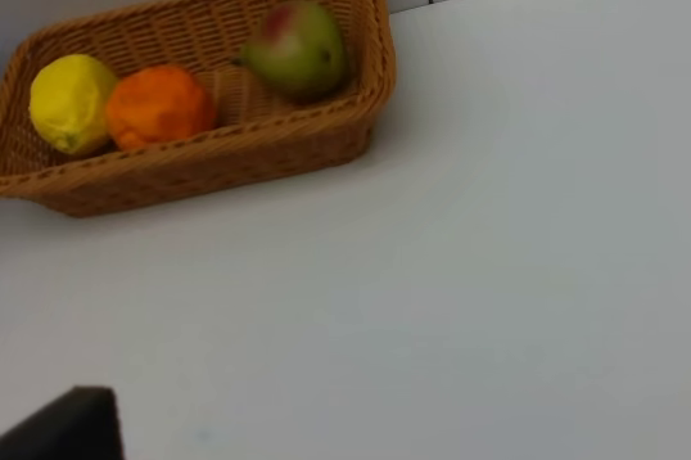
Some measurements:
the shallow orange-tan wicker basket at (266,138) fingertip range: 0.396 m.
